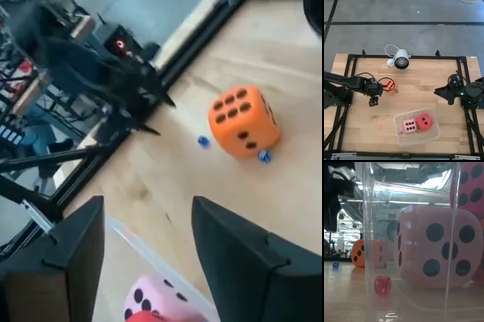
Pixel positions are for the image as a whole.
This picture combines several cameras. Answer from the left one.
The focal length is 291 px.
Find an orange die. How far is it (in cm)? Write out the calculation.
Pixel: (244, 123)
Endpoints: (225, 92), (259, 153)
Size in pixels = √((259 − 225)² + (153 − 92)²) = 70 px
Physical size ≈ 10.8 cm
Depth = focal length × physical size / size in pixels = 291 × 10.8 / 70 = 44.9 cm
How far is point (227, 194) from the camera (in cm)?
45.9
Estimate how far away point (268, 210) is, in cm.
39.9
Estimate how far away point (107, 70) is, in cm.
41.7
